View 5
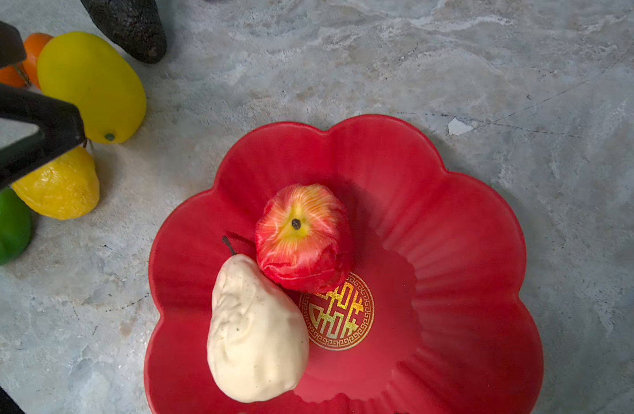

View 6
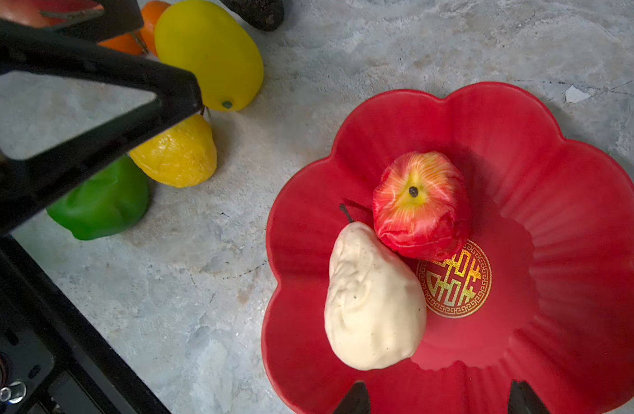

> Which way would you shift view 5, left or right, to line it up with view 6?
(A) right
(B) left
A
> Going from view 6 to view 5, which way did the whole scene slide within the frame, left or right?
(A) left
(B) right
A
